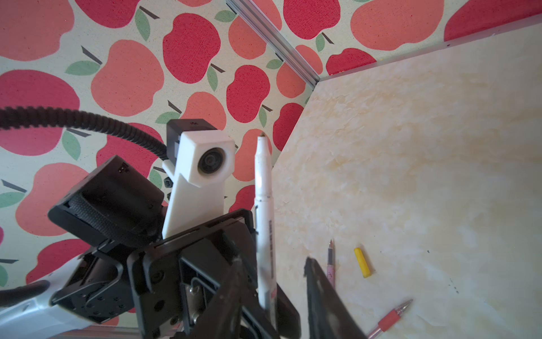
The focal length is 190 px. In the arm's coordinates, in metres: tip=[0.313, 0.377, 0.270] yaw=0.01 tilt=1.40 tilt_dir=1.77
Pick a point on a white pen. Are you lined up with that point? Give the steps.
White pen: pixel (264, 206)
Where the gripper would land if lowered straight down: (444, 331)
Error right in the image ~ 0.016 m, after correcting for the viewing angle (in raw pixels, the point is left of the landing spot)
Error up in the image ~ 0.017 m
Image right, in the arm's axes = (cos(yaw), sin(yaw)) = (cos(0.01), sin(0.01)) = (1.000, 0.010)
Image up, in the arm's axes = (-sin(yaw), cos(yaw)) = (-0.010, 1.000)
Move = error right * image right + error up * image up = 0.016 * (1.000, 0.010) + 0.017 * (-0.010, 1.000) = (0.016, 0.017) m
Goal = tip + move = (0.313, 0.377) + (0.016, 0.017) = (0.329, 0.394) m
Length of the move = sqrt(0.016**2 + 0.017**2) = 0.023 m
Lined up (within 0.02 m)? 0.023 >= 0.02, so no
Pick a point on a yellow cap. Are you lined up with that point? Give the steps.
Yellow cap: pixel (364, 266)
Where the gripper would land if lowered straight down: (444, 331)
Error right in the image ~ -0.058 m
Error up in the image ~ 0.079 m
Image right, in the arm's axes = (cos(yaw), sin(yaw)) = (cos(0.01), sin(0.01)) = (1.000, 0.010)
Image up, in the arm's axes = (-sin(yaw), cos(yaw)) = (-0.010, 1.000)
Move = error right * image right + error up * image up = -0.058 * (1.000, 0.010) + 0.079 * (-0.010, 1.000) = (-0.059, 0.078) m
Goal = tip + move = (0.313, 0.377) + (-0.059, 0.078) = (0.254, 0.455) m
Length of the move = sqrt((-0.059)**2 + 0.078**2) = 0.098 m
Lined up (within 0.02 m)? 0.098 >= 0.02, so no
